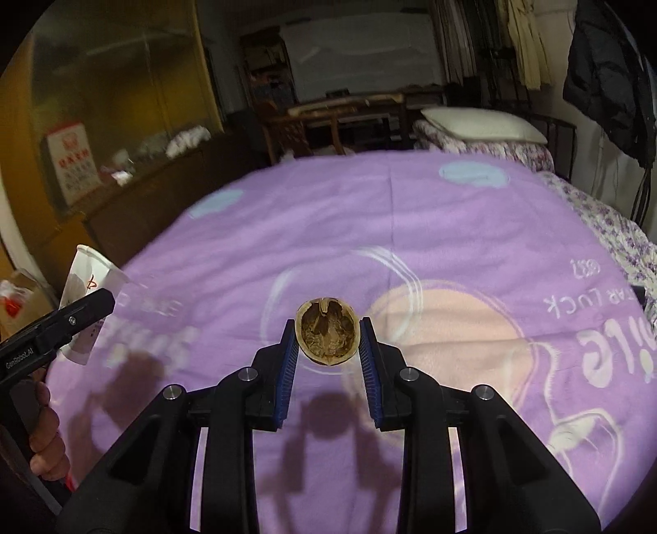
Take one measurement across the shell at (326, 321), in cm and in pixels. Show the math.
Physical size ≈ 3.3 cm
Edges: (323, 297), (332, 365)
Size in pixels = √((332 − 323)² + (365 − 297)²) = 69 px
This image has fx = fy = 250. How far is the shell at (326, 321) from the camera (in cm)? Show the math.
Distance = focal length × physical size ÷ size in pixels = 250 × 3.3 ÷ 69 = 12.0 cm
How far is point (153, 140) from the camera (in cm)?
99.1
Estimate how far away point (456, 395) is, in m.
0.069
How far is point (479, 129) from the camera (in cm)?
96.1
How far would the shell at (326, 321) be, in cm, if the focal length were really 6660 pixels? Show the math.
Distance = focal length × physical size ÷ size in pixels = 6660 × 3.3 ÷ 69 = 318.5 cm
